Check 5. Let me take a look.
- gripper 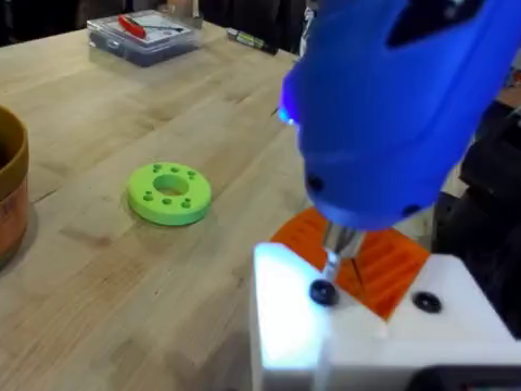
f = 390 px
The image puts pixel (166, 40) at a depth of 28.6 inches.
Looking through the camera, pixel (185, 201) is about 15.8 inches away.
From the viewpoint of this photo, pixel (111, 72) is 25.3 inches away.
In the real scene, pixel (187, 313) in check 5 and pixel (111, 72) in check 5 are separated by 18.8 inches, point to point.
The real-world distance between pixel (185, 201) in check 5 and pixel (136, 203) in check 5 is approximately 1.9 inches.
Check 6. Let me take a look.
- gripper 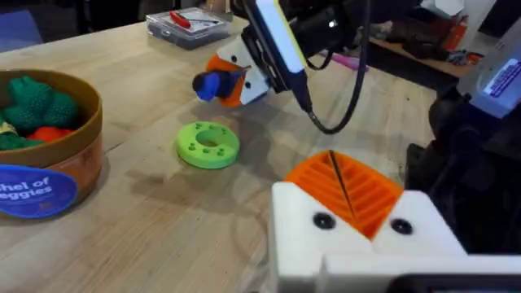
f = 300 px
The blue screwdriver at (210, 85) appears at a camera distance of 18.0 inches.
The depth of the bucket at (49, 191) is 10.5 inches.
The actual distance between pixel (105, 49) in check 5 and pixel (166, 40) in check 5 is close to 4.4 inches.
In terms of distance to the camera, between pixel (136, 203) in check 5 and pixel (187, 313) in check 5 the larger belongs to pixel (136, 203) in check 5.
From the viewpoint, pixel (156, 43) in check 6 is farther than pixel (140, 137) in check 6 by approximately 10.6 inches.
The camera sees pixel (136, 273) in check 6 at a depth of 10.7 inches.
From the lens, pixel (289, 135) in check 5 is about 24.6 inches away.
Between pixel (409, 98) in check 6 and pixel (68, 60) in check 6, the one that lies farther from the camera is pixel (409, 98) in check 6.
